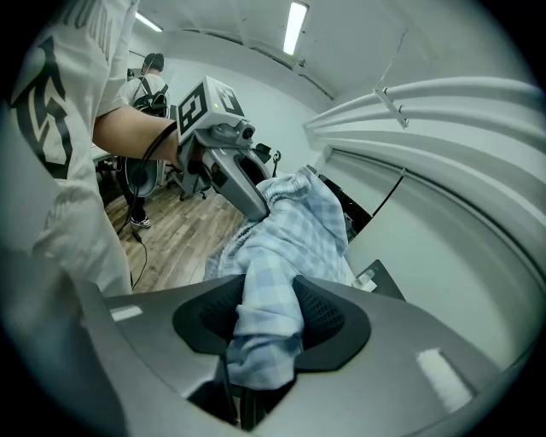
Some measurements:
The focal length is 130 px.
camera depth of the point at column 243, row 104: 2.60 m
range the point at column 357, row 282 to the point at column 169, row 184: 2.81 m
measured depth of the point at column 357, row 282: 0.78 m
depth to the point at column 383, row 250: 0.98 m
